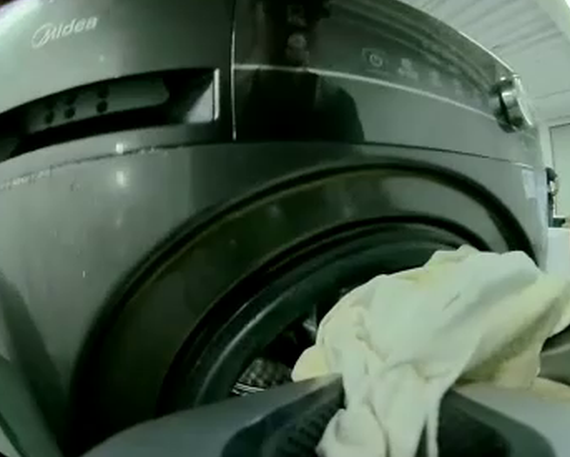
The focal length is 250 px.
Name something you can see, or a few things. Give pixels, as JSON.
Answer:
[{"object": "cloth", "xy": [426, 333]}]

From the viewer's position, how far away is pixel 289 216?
0.124 meters

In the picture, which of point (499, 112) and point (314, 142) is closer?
point (314, 142)

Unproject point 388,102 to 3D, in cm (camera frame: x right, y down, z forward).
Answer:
(5.8, -7.9, 13.6)

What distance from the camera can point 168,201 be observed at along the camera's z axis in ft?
0.359

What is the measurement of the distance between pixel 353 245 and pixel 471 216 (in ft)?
0.365

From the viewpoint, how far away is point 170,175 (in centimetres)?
11.0

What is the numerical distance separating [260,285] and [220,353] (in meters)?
0.036

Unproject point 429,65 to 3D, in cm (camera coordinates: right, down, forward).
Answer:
(9.6, -12.5, 14.7)

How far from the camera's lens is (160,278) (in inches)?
4.28

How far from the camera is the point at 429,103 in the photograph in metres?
0.145

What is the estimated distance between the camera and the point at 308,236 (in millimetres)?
127

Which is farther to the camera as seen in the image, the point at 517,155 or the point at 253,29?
the point at 517,155

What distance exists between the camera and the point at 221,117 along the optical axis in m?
0.116

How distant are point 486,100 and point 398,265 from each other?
7.28 inches

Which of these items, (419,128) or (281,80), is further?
(419,128)

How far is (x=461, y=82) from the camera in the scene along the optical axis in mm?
158

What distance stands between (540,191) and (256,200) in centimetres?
32.2
